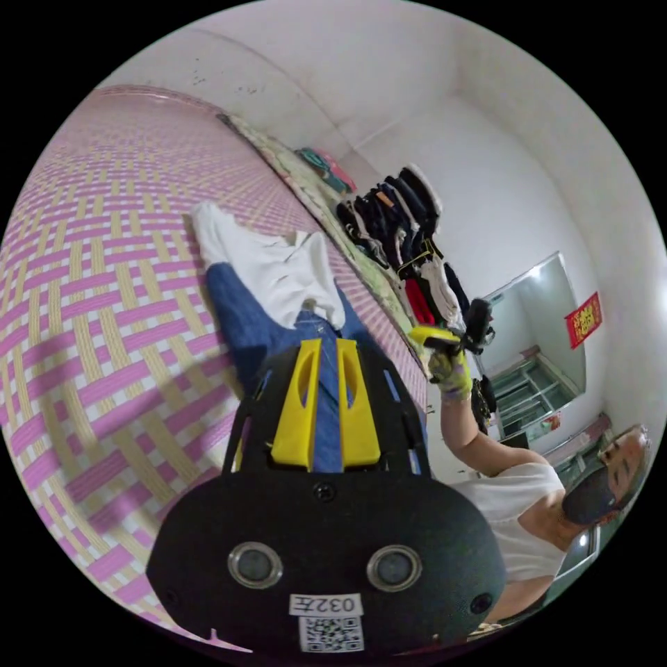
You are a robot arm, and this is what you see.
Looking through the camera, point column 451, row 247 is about 173.5 centimeters away.
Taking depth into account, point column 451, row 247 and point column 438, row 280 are 141.9 centimeters apart.
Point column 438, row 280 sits 78.6 centimeters from the camera.
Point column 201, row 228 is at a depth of 21.2 centimeters.
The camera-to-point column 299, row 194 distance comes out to 75.5 centimeters.
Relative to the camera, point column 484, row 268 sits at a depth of 168.0 centimeters.
